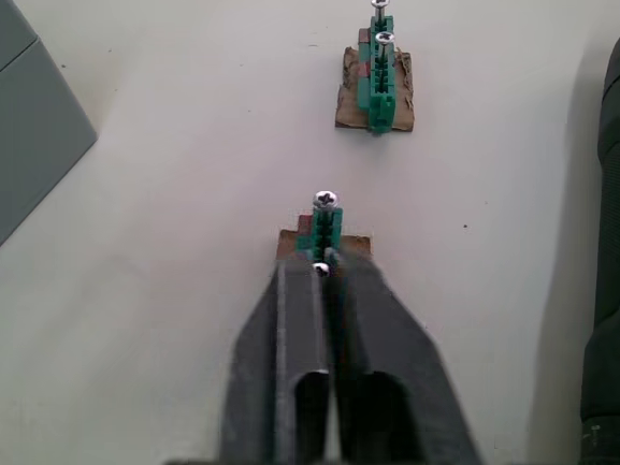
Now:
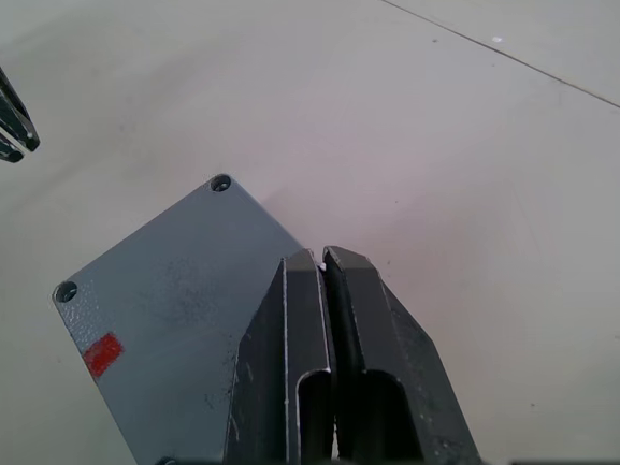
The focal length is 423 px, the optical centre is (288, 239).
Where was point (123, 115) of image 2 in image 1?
out of view
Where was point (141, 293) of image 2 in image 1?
out of view
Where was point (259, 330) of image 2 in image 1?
on the gripper
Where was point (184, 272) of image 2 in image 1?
out of view
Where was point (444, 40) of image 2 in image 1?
out of view
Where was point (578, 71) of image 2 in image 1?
out of view
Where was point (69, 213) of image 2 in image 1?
out of view
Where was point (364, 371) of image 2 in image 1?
on the gripper
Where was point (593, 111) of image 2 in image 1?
out of view
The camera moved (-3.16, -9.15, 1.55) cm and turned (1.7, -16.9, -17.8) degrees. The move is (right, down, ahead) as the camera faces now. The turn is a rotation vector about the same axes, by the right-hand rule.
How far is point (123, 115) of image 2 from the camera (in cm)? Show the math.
Match in image 1: out of view, so can't triangulate
Estimated depth ~ 25.2 cm
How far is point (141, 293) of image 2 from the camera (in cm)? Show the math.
Match in image 1: out of view, so can't triangulate
Estimated depth ~ 12.0 cm
